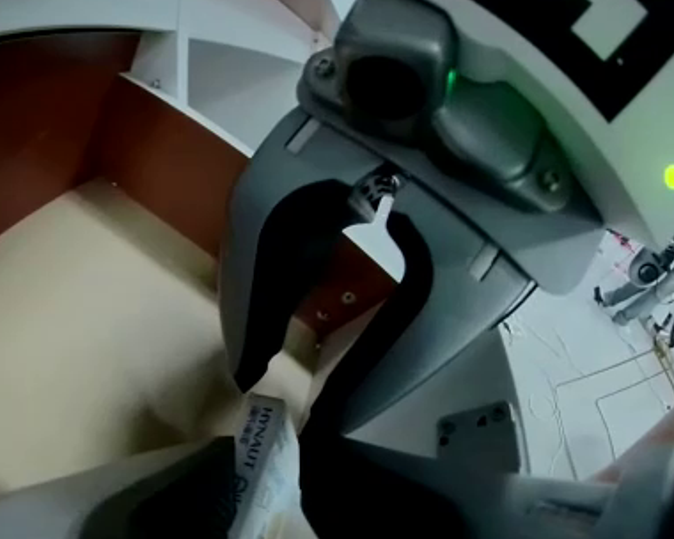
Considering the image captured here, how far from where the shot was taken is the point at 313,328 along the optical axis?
0.272 m

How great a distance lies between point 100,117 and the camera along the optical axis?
14.7 cm

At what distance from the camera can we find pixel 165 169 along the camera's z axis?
184 mm

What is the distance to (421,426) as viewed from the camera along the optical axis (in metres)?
0.123

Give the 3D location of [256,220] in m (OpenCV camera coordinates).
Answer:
(-0.033, -0.021, 0.110)

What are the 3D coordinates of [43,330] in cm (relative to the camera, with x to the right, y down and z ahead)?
(-17.2, 3.1, 9.7)

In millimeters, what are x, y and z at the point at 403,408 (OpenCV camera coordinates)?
(40, 76, 140)

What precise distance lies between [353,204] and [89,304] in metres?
0.175

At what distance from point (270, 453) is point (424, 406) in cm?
8.3

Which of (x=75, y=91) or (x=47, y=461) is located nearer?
(x=47, y=461)

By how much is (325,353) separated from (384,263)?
10.2 centimetres

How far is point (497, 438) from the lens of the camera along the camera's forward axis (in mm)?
91

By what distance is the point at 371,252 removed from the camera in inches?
8.56

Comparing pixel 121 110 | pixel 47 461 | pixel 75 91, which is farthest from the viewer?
pixel 121 110

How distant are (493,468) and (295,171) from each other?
0.455 feet

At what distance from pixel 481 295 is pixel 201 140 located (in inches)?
7.59

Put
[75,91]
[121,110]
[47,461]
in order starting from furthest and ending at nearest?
1. [121,110]
2. [75,91]
3. [47,461]

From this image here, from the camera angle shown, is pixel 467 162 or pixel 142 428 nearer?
pixel 467 162

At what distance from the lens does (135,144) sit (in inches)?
6.73

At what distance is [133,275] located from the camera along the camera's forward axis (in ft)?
0.539

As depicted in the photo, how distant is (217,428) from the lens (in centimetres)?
14.8

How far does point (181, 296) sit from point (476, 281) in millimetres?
193

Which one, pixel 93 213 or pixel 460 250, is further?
pixel 93 213
